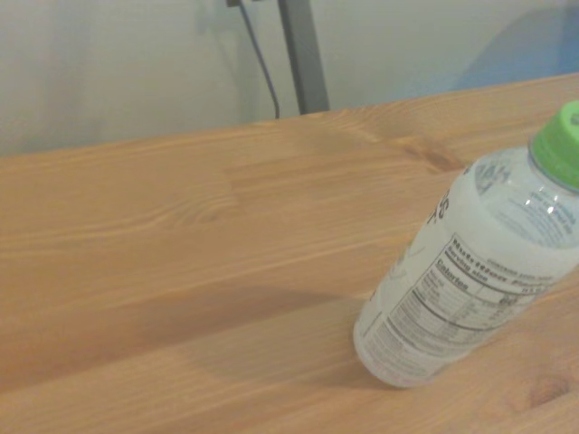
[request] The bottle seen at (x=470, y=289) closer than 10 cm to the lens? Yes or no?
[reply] No.
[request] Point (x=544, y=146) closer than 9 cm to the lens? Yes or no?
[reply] No.
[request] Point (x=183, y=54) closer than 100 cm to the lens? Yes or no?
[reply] Yes.
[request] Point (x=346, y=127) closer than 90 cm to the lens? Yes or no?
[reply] Yes.
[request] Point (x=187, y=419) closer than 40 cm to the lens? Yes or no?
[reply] Yes.
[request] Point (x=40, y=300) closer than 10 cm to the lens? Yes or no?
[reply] No.
